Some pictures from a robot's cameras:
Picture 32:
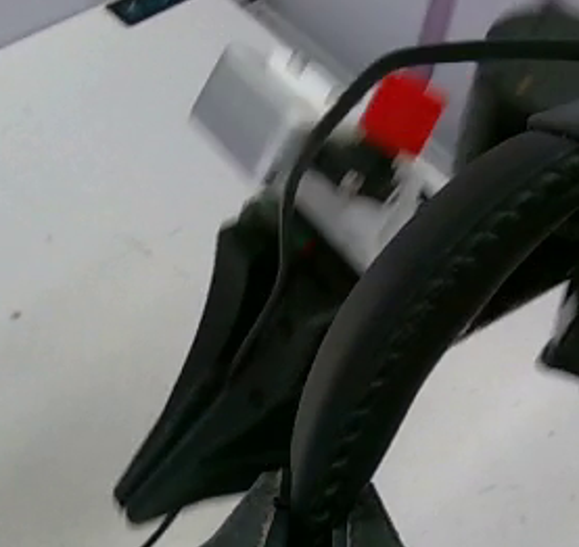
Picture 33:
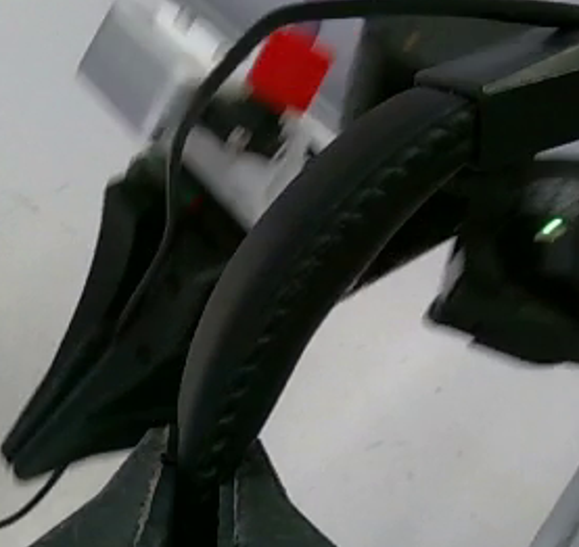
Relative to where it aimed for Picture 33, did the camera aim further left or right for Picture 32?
Left
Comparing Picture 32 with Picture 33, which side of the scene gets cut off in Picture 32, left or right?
Right
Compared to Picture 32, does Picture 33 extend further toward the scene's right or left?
Right
